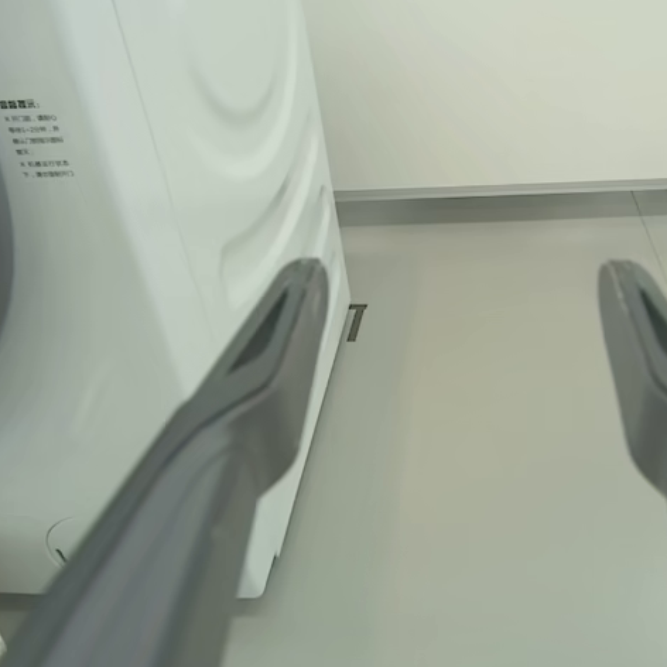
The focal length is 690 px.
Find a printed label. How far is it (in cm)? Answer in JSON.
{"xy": [37, 142], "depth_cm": 36.2}
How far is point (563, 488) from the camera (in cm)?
68.5
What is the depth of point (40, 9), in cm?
32.7
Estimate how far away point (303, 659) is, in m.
0.556
